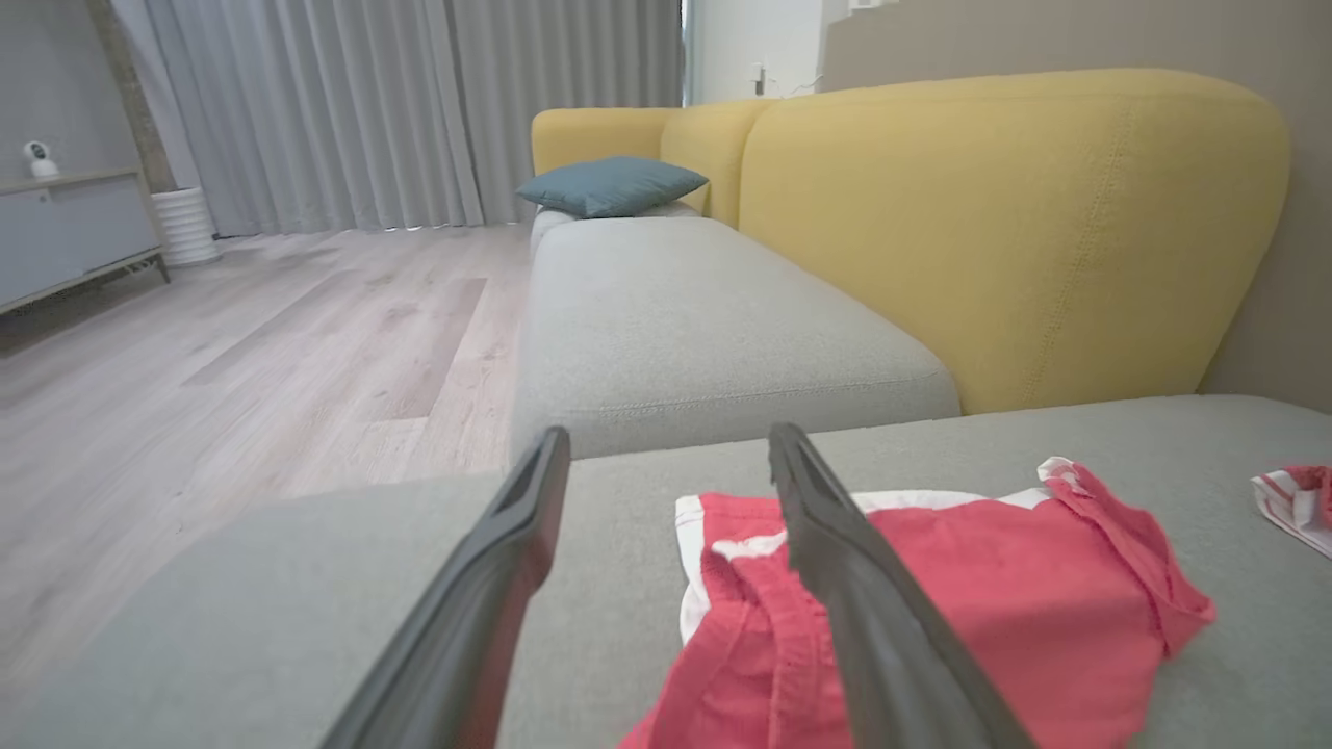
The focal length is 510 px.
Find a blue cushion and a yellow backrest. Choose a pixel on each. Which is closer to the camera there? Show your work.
Blue cushion: at (610, 184), depth ≈ 155.9 cm
Yellow backrest: at (999, 230), depth ≈ 61.2 cm
Compare the depths: 61.2 < 155.9
Closer: yellow backrest
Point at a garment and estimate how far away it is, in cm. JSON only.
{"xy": [989, 615], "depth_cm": 20.2}
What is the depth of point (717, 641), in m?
0.201
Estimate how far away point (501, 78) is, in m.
3.086
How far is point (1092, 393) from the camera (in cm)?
60.4
